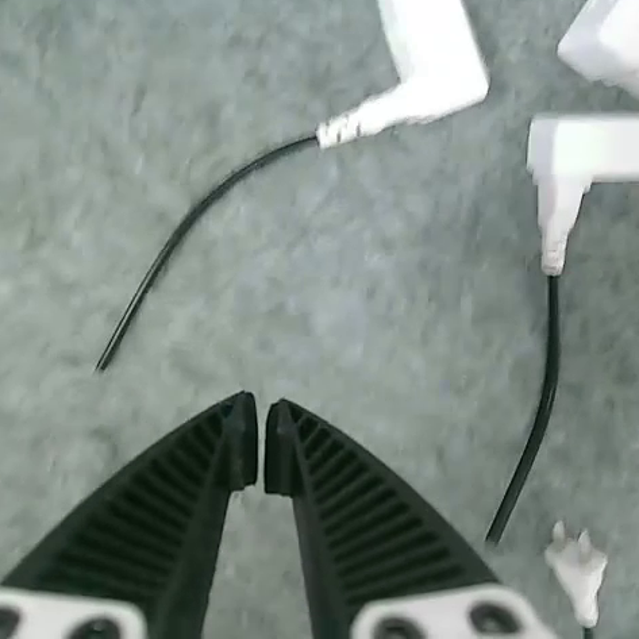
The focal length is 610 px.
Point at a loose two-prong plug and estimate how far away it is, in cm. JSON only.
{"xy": [573, 566], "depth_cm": 27.6}
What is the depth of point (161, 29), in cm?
21.9
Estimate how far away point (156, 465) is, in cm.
10.5
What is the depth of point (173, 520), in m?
0.093
